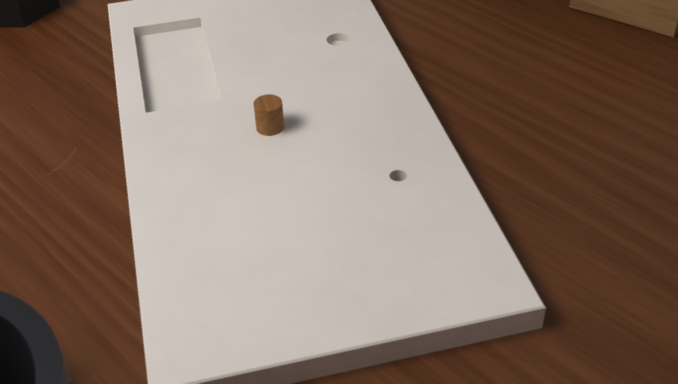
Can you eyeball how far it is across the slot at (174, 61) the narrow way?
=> 25mm
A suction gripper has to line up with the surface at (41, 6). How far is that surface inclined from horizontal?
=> 90 deg
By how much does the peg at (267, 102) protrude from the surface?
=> 9mm
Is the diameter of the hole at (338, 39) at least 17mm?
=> no
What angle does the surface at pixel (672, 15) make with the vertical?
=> 0 deg
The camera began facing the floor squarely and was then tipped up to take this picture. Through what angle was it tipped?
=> 49 deg
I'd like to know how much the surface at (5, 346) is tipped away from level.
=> 89 deg
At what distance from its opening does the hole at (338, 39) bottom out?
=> 3mm
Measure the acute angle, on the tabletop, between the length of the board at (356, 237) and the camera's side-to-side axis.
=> 76 deg
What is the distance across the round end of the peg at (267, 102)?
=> 9mm
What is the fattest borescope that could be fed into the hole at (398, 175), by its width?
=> 5mm
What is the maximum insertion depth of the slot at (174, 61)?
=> 4mm
